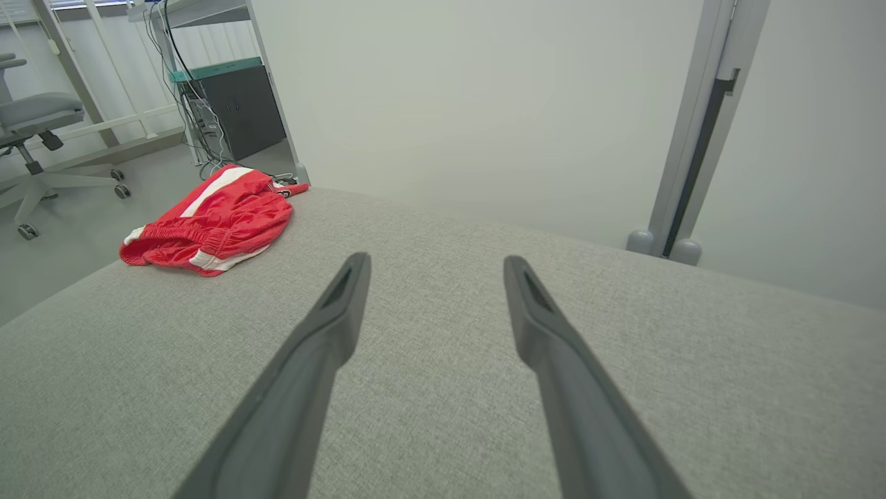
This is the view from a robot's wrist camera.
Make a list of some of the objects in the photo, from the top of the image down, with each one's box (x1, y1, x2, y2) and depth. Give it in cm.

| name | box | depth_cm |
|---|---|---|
| white partition panel | [252, 0, 703, 247] | 56.6 |
| black computer tower | [184, 66, 286, 161] | 183.8 |
| red shorts | [119, 164, 308, 277] | 43.4 |

